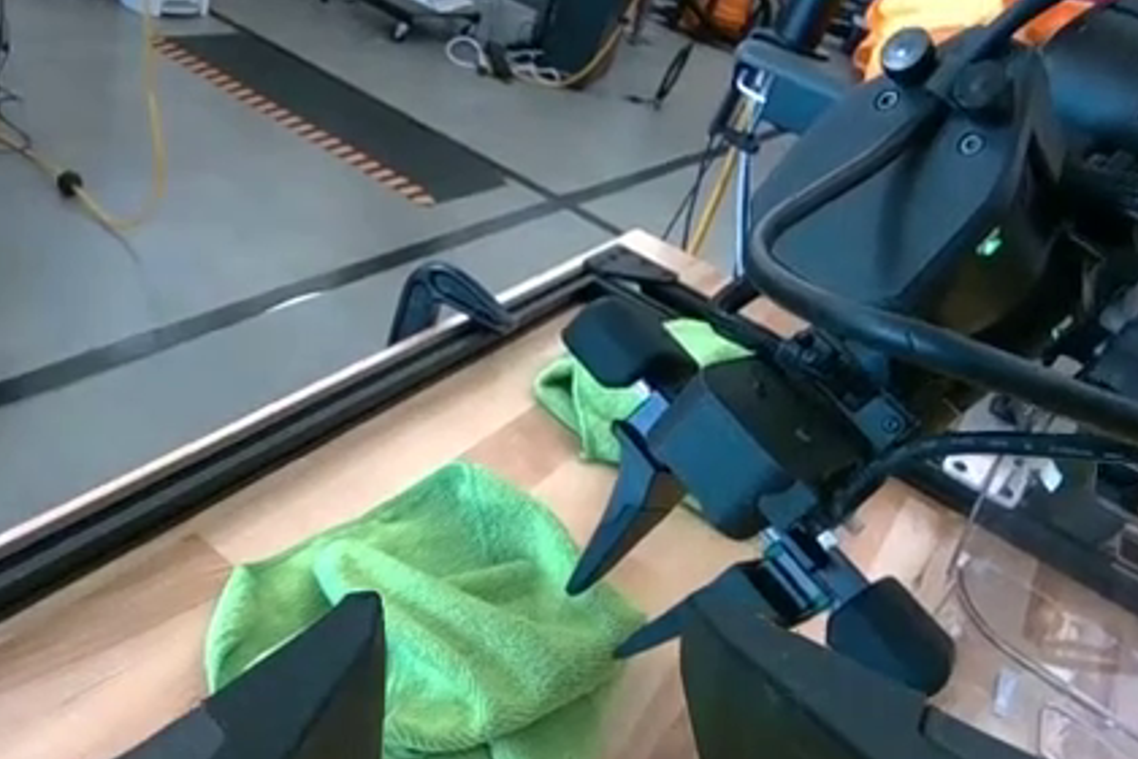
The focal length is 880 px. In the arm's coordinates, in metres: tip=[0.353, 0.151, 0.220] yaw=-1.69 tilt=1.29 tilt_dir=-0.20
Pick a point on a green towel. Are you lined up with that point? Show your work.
Green towel: at (426, 632)
Spot straight below the gripper: below the image
Error right in the image ≈ 0.022 m
Error up in the image ≈ 0.164 m
Image right, in the arm's axes = (cos(yaw), sin(yaw)) = (cos(-1.69), sin(-1.69)) = (-0.119, -0.993)
Image up, in the arm's axes = (-sin(yaw), cos(yaw)) = (0.993, -0.119)
Move = error right × image right + error up × image up = 0.022 × (-0.119, -0.993) + 0.164 × (0.993, -0.119) = (0.160, -0.041) m
New position = tip + move = (0.353, 0.151) + (0.160, -0.041) = (0.513, 0.110) m
Distance to move = √(0.160² + (-0.041)²) = 0.165 m
Lined up (within 0.02 m)? 0.165 ≥ 0.02, so no
